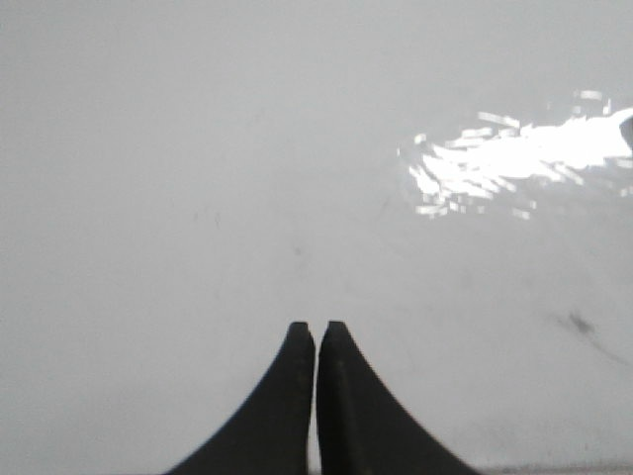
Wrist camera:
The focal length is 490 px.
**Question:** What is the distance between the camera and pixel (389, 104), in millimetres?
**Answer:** 300

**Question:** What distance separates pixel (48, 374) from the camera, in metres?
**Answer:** 0.276

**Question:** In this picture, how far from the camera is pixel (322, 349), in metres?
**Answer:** 0.098

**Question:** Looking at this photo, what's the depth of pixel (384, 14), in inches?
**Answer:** 12.8

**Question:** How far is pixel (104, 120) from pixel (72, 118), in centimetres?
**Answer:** 2.6

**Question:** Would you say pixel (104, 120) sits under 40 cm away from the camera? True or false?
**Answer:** true

